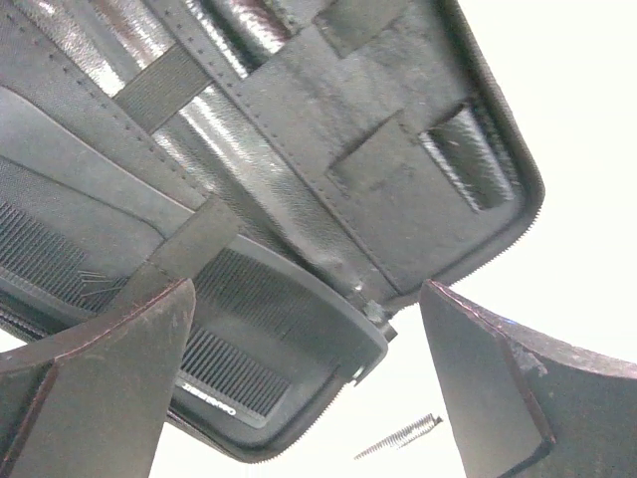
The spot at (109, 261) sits 6.0 in from the camera.
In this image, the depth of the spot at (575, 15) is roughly 8.7 in.
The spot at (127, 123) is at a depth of 5.7 in.
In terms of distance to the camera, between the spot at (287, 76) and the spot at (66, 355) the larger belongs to the spot at (287, 76).
